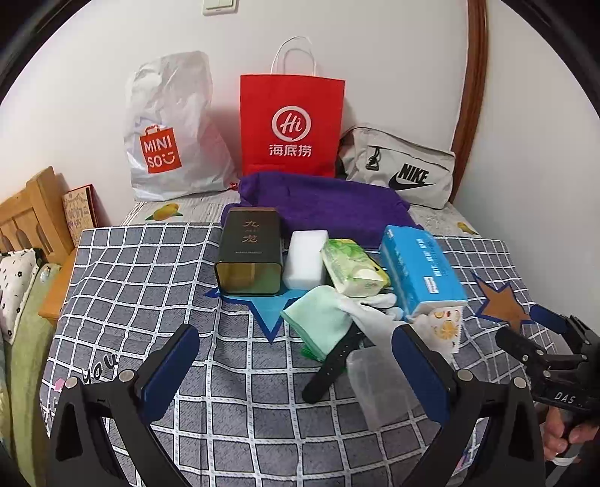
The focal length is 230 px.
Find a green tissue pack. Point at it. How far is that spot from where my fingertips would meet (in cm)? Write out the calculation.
Where the fingertips would meet: at (295, 320), depth ≈ 13.1 cm
Green tissue pack: at (354, 269), depth ≈ 24.9 cm
Forward = object depth - fingertip depth = 24.9 - 13.1 = 11.8 cm
Right of the fingertips ≈ 6.4 cm
Down from the fingertips ≈ -2.5 cm
Total distance = sqrt(forward^2 + right^2 + down^2) = sqrt(11.8^2 + 6.4^2 + (-2.5)^2) = 13.7 cm
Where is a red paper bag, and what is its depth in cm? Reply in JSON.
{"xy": [290, 124], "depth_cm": 44.6}
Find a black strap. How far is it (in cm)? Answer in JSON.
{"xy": [331, 363], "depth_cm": 22.6}
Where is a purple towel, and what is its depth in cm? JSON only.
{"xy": [327, 210], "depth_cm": 46.3}
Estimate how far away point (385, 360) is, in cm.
21.6
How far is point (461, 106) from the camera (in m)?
0.511
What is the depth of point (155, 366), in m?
0.067
